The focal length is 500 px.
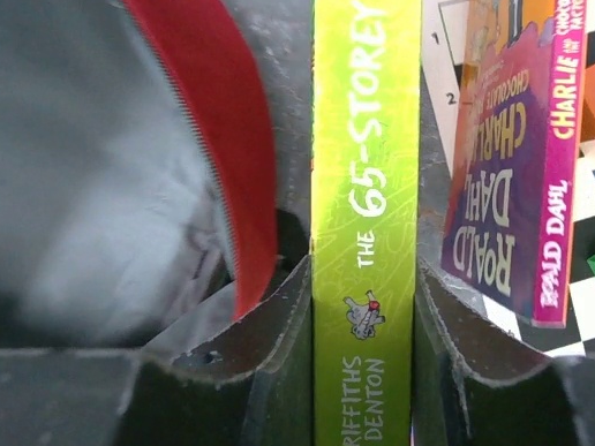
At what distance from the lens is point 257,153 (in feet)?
0.820

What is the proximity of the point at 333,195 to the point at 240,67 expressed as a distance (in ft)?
0.561

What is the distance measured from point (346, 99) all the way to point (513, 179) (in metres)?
0.116

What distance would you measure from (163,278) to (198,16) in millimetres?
139

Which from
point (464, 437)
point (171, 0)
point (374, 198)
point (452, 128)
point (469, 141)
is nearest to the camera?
point (464, 437)

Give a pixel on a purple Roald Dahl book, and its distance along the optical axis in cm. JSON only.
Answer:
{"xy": [518, 125], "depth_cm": 18.6}

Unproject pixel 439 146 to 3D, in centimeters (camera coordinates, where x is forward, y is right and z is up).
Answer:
(29.1, 8.6, 4.6)

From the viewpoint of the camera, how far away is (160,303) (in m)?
0.290

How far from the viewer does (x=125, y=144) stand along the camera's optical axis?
11.33 inches

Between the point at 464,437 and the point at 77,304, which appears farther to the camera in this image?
the point at 77,304

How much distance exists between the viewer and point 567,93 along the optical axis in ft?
0.528

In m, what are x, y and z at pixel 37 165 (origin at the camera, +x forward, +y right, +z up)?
(0.294, -0.140, 0.032)

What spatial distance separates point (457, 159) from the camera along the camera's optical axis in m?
0.282

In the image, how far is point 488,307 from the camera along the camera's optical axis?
0.292 m

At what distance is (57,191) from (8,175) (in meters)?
0.028

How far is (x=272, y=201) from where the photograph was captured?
0.877 ft

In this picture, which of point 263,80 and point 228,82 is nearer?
point 228,82

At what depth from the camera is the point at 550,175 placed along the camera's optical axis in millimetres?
163

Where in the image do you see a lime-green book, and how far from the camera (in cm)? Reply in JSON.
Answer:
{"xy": [366, 136], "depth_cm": 10.2}
